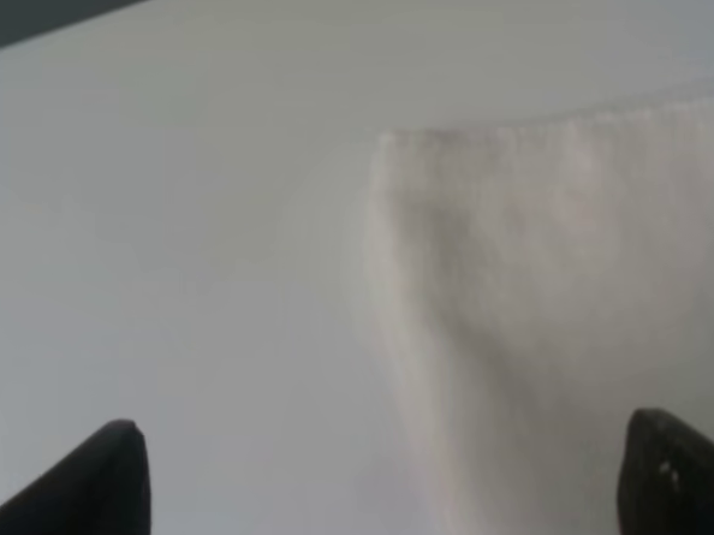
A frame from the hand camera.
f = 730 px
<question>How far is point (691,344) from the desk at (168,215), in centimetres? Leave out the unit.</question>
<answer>17</answer>
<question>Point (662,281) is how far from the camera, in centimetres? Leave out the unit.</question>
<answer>22</answer>
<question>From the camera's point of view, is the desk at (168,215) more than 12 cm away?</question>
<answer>yes</answer>
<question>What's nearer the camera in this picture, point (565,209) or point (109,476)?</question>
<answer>point (109,476)</answer>
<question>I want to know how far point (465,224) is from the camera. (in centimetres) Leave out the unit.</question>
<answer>23</answer>
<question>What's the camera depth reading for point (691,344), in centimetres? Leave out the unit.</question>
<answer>21</answer>
